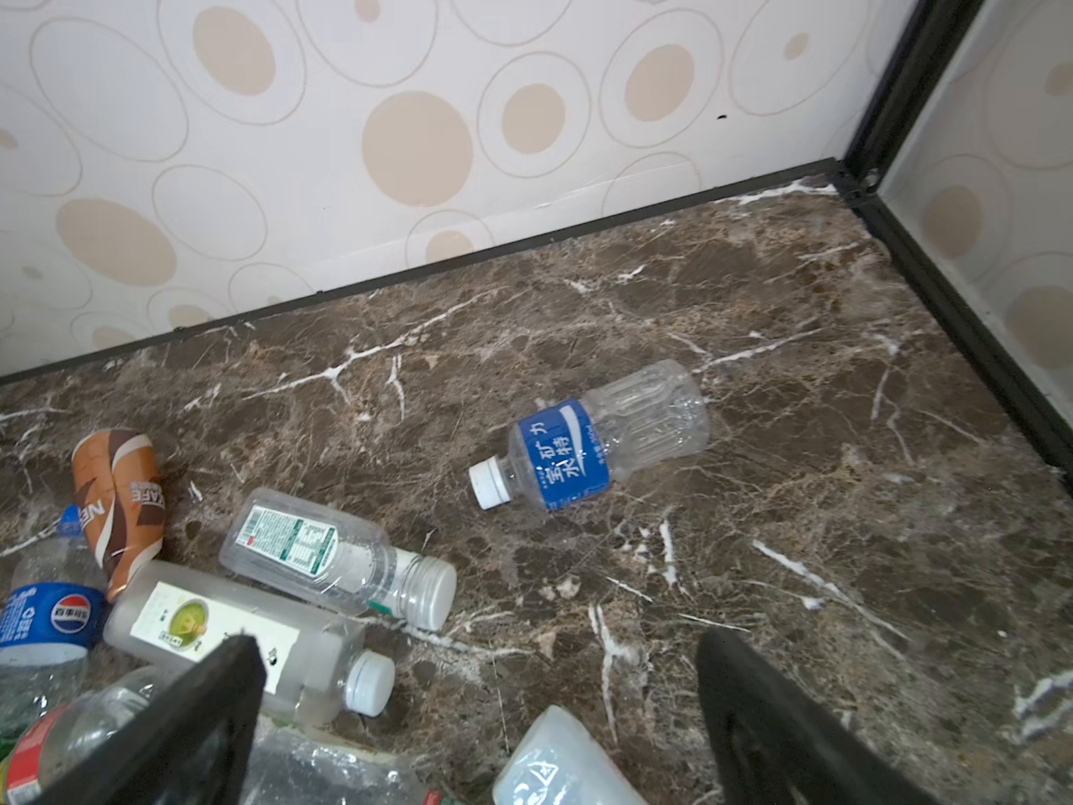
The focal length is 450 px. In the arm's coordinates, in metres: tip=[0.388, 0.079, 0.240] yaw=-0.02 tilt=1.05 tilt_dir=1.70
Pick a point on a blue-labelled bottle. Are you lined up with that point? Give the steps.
Blue-labelled bottle: pixel (638, 420)
Going straight down, the gripper lands at: (565, 688)
Gap right in the picture ~ 0.066 m
Gap up in the picture ~ 0.136 m
Picture right, in the arm's axes = (cos(yaw), sin(yaw)) = (cos(-0.02), sin(-0.02)) = (1.000, -0.020)
Picture up, in the arm's axes = (-sin(yaw), cos(yaw)) = (0.020, 1.000)
Move = gap right * picture right + gap up * picture up = 0.066 * (1.000, -0.020) + 0.136 * (0.020, 1.000) = (0.069, 0.135) m
Target = tip + move = (0.388, 0.079) + (0.069, 0.135) = (0.457, 0.214) m
Distance to move = sqrt(0.069**2 + 0.135**2) = 0.152 m
Lined up (within 0.02 m)? 0.152 >= 0.02, so no
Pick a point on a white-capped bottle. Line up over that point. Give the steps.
White-capped bottle: pixel (299, 546)
Going straight down, the gripper lands at: (565, 688)
Gap right in the picture ~ -0.165 m
Gap up in the picture ~ 0.078 m
Picture right, in the arm's axes = (cos(yaw), sin(yaw)) = (cos(-0.02), sin(-0.02)) = (1.000, -0.020)
Picture up, in the arm's axes = (-sin(yaw), cos(yaw)) = (0.020, 1.000)
Move = gap right * picture right + gap up * picture up = -0.165 * (1.000, -0.020) + 0.078 * (0.020, 1.000) = (-0.163, 0.081) m
Target = tip + move = (0.388, 0.079) + (-0.163, 0.081) = (0.225, 0.160) m
Distance to move = sqrt((-0.163)**2 + 0.081**2) = 0.182 m
Lined up before moving (within 0.02 m)? 0.182 >= 0.02, so no
